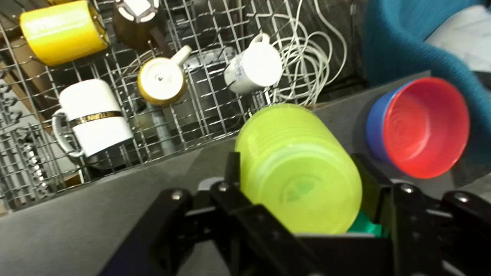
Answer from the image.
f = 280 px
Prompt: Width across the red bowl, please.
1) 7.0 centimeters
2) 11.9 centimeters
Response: 2) 11.9 centimeters

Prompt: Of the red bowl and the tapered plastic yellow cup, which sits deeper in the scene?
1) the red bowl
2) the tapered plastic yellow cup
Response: 1) the red bowl

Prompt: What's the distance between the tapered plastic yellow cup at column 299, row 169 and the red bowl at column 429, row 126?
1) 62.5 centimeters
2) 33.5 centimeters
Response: 2) 33.5 centimeters

